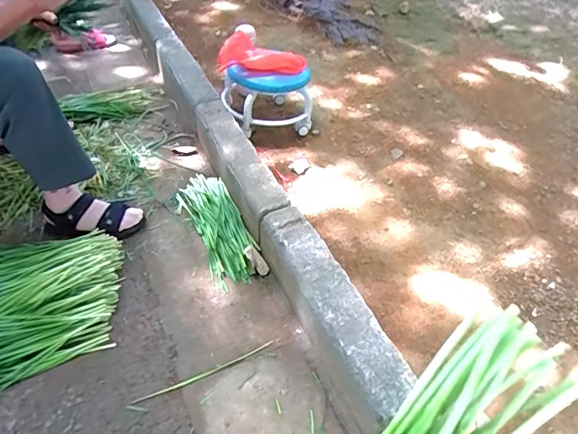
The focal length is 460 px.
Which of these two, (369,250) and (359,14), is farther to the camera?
(359,14)

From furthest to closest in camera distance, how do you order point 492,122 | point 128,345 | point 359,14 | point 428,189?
point 359,14, point 492,122, point 428,189, point 128,345

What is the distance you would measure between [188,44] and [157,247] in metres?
1.12

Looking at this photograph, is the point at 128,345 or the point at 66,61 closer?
the point at 128,345

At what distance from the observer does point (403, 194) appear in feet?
4.12

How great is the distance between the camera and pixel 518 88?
1.78m

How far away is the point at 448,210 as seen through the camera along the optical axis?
121.7 centimetres

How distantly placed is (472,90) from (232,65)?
0.98m

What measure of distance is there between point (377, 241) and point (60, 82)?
1275 millimetres

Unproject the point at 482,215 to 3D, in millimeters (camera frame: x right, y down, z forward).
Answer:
(516, -3, 1218)

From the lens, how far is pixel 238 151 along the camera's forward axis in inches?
45.45

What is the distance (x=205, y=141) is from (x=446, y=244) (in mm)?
733

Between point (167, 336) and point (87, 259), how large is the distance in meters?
0.23

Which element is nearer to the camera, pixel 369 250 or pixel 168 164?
pixel 369 250

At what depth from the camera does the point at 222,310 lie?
3.183 feet

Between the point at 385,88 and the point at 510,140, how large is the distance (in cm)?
47.1

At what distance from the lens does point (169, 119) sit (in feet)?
4.86

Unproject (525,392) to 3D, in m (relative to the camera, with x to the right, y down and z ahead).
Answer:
(0.131, 0.097, 0.253)

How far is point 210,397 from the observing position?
830 mm

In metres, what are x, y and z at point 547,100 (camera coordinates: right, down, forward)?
(0.974, -0.438, 1.718)

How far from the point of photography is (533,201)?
127.9 centimetres

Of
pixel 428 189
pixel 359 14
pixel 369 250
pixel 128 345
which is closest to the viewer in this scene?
pixel 128 345

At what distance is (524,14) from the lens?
2.26 meters
